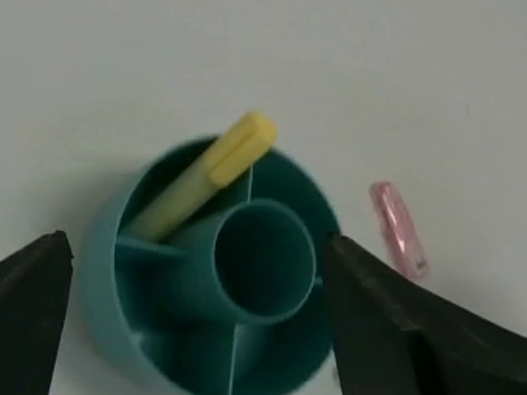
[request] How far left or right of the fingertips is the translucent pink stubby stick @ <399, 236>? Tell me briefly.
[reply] Should be 15.6 cm to the right.
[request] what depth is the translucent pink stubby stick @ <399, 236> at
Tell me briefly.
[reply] About 50.3 cm from the camera.
